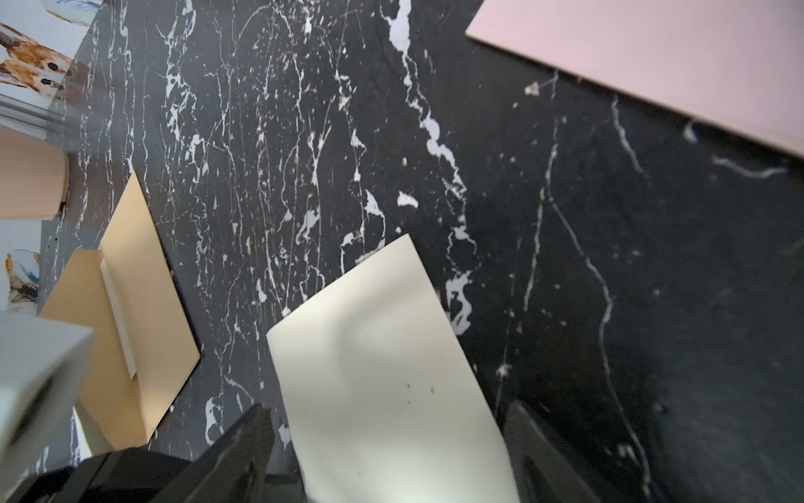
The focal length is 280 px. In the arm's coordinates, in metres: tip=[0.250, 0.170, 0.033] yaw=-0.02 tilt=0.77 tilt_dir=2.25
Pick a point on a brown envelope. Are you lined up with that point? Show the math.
Brown envelope: pixel (127, 404)
Where the gripper would land if lowered vertically: (421, 393)
Gap right in the picture ~ -0.270 m
Gap up in the picture ~ -0.055 m
Picture right, in the arm's axes = (cos(yaw), sin(yaw)) = (cos(-0.02), sin(-0.02)) = (1.000, -0.020)
Picture up, in the arm's axes = (-sin(yaw), cos(yaw)) = (0.020, 1.000)
Move = gap right * picture right + gap up * picture up = -0.270 * (1.000, -0.020) + (-0.055) * (0.020, 1.000) = (-0.271, -0.050) m
Target = tip + move = (0.250, 0.170) + (-0.271, -0.050) = (-0.021, 0.120) m
Distance to move = sqrt((-0.271)**2 + (-0.050)**2) = 0.276 m
Lined up (within 0.02 m)? 0.276 >= 0.02, so no
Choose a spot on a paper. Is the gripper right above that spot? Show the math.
Paper: pixel (395, 434)
Where the gripper would land if lowered vertically: (421, 393)
Gap right in the picture ~ -0.013 m
Gap up in the picture ~ -0.018 m
Picture right, in the arm's axes = (cos(yaw), sin(yaw)) = (cos(-0.02), sin(-0.02)) = (1.000, -0.020)
Picture up, in the arm's axes = (-sin(yaw), cos(yaw)) = (0.020, 1.000)
Move = gap right * picture right + gap up * picture up = -0.013 * (1.000, -0.020) + (-0.018) * (0.020, 1.000) = (-0.013, -0.018) m
Target = tip + move = (0.250, 0.170) + (-0.013, -0.018) = (0.237, 0.152) m
Distance to move = sqrt((-0.013)**2 + (-0.018)**2) = 0.022 m
Lined up (within 0.02 m)? 0.022 >= 0.02, so no
